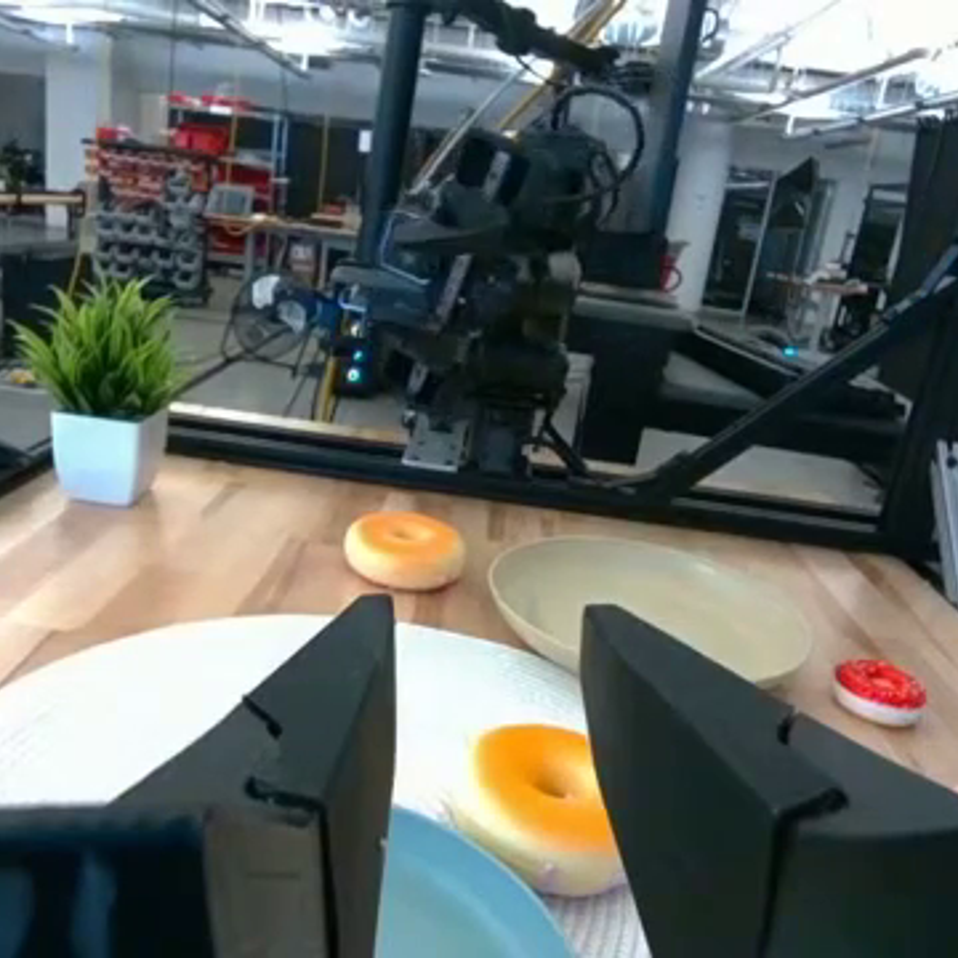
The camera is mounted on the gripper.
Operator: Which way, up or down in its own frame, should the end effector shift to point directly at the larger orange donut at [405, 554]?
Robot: Down.
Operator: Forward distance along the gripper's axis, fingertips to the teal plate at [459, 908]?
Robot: 4.6 inches.
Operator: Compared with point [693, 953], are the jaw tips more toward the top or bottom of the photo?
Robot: Top.
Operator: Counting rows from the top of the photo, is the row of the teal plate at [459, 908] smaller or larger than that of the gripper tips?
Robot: Larger.
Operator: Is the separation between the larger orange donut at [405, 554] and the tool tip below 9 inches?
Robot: No.
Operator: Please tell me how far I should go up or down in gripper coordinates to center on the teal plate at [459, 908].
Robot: Down by 6.5 inches.
